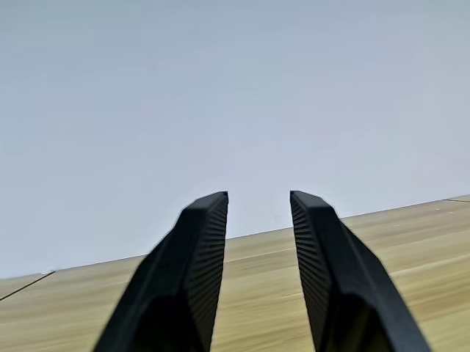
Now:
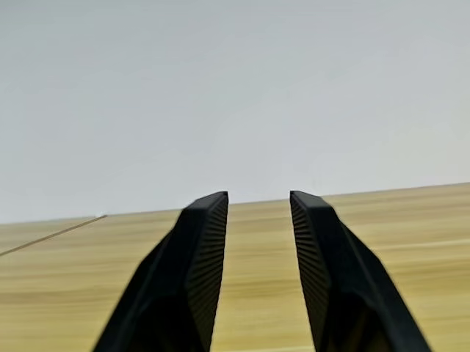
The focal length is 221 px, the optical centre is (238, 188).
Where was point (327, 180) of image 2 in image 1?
[279, 220]
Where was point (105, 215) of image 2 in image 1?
[53, 272]
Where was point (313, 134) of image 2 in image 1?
[264, 181]
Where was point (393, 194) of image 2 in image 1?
hidden
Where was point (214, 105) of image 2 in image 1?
[171, 157]
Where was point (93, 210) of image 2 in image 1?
[39, 268]
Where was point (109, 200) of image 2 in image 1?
[58, 256]
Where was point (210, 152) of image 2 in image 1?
[169, 200]
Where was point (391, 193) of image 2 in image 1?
hidden
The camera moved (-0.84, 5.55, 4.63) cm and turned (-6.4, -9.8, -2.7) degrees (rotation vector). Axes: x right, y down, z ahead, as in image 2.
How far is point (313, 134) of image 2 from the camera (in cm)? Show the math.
Same point in image 1: (264, 181)
Lens distortion: small
Without the rotation = (264, 181) rotated by (6.4, 9.8, 2.7) degrees = (305, 158)
Disparity in y = 158 - 134 = 24 px
Pixels from centre = 158 - 188 = -30 px
Depth = (focal length × move down - pixels from centre × move ahead) / disparity = (221 × 5.55 - (-30) × 4.63) / 24 = (1226.55 - (-138.9)) / 24 = 1365.45 / 24 = 56.9 cm
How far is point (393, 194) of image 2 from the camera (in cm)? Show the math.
Same point in image 1: hidden, so can't triangulate
Estimated depth ≈ 59.1 cm
